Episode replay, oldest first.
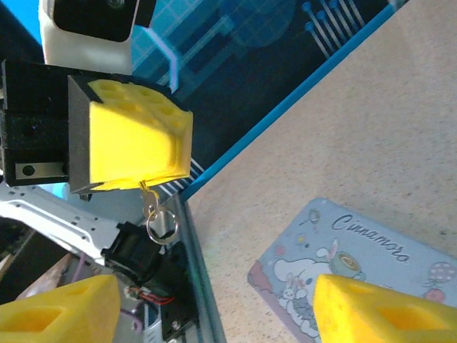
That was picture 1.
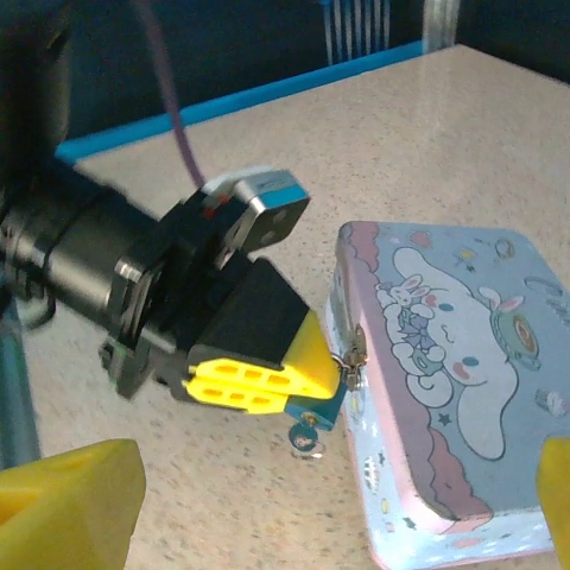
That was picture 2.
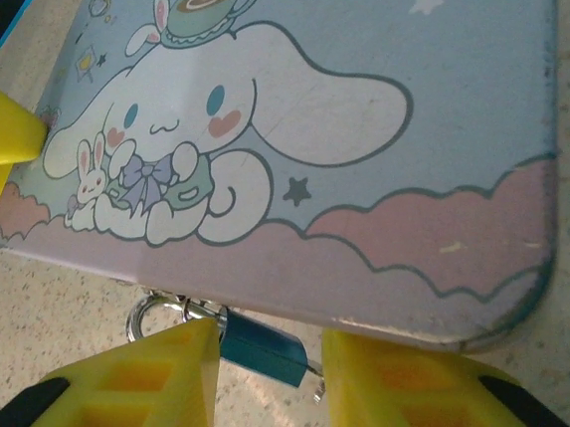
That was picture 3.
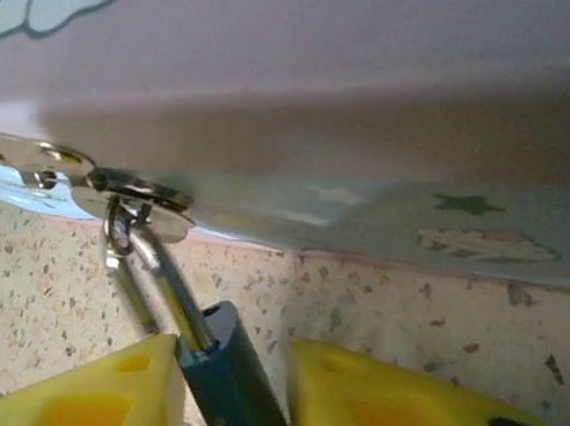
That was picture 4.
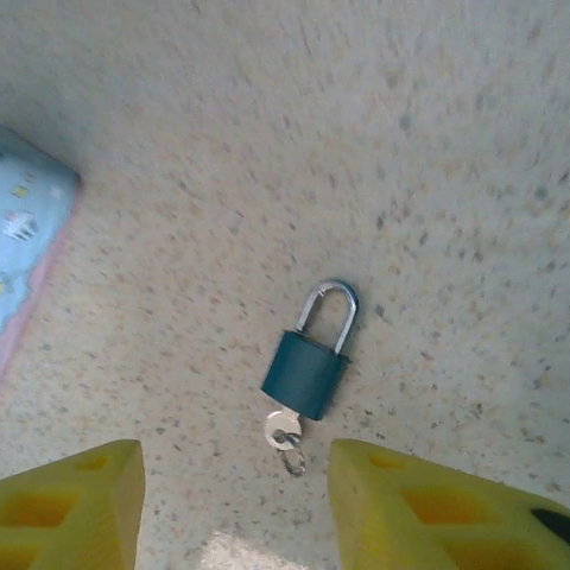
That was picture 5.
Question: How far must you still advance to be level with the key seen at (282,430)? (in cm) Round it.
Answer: 6 centimetres

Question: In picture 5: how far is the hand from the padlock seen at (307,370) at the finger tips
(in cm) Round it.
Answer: 7 centimetres

